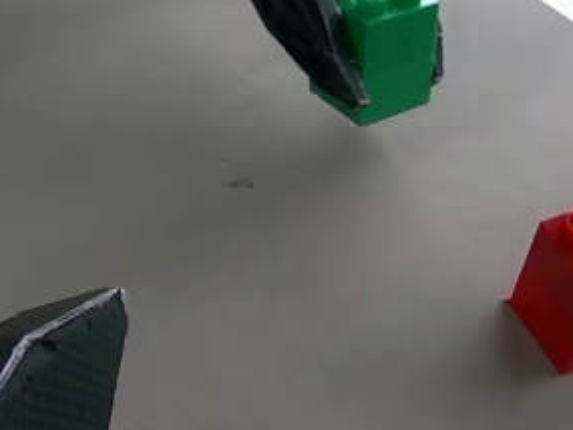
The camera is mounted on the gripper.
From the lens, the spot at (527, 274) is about 217 mm away.
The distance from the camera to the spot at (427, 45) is 255 mm.
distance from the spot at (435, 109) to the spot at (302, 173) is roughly 60 mm
